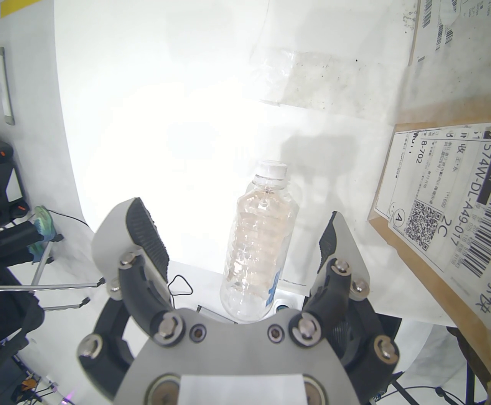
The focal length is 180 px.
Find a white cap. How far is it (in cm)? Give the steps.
Location: (270, 169)
Opposite edges: (257, 167), (286, 172)
Span in the image = √((286 - 257)² + (172 - 167)²) = 29 px
True span ≈ 2.6 cm
Distance = focal length × true span / span in the image = 180 × 2.6 / 29 = 16.1 cm
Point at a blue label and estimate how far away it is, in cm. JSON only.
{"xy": [277, 277], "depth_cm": 19.7}
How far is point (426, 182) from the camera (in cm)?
11.3
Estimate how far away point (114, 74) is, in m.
0.206
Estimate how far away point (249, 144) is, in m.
0.199
